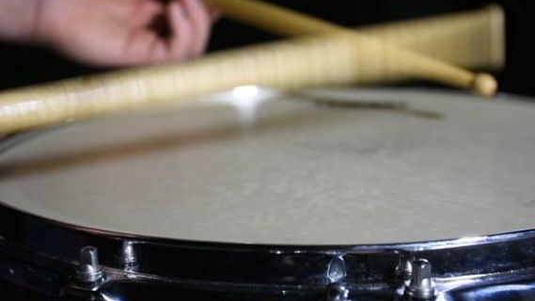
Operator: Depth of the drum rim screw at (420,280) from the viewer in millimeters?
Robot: 730 mm
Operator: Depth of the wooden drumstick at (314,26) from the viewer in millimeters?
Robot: 974 mm
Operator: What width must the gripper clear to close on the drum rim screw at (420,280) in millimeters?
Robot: 12 mm
